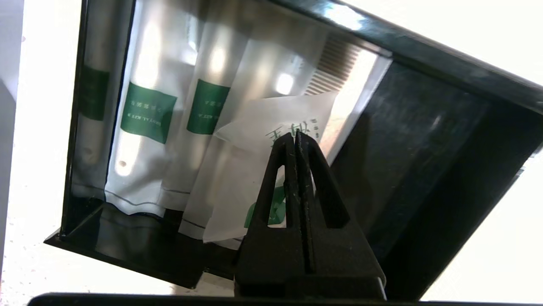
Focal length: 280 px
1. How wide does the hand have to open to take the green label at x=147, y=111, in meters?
approximately 0.026 meters
